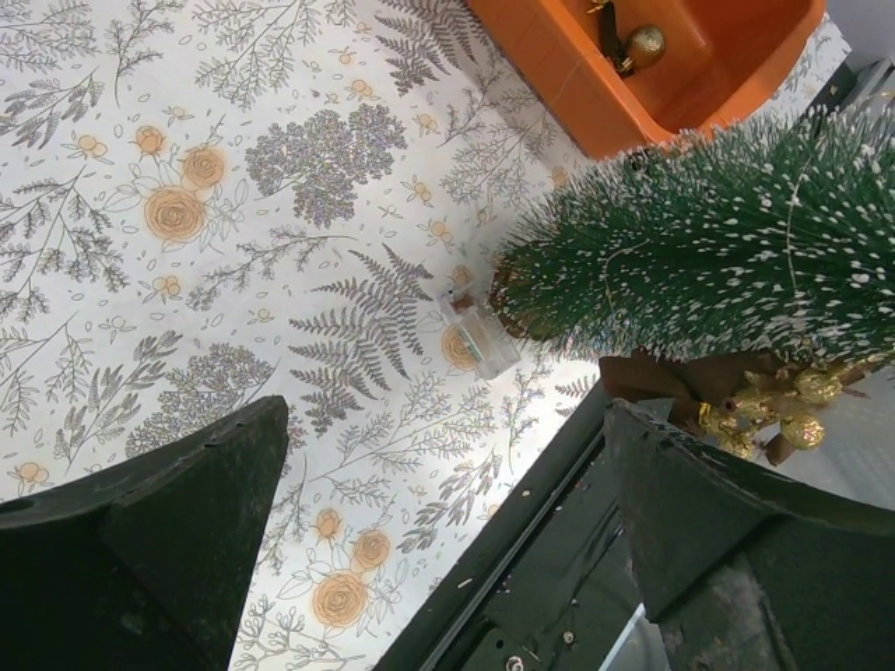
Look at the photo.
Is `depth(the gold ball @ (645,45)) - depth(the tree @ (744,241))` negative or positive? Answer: positive
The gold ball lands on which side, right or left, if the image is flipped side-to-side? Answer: left
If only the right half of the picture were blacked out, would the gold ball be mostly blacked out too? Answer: yes
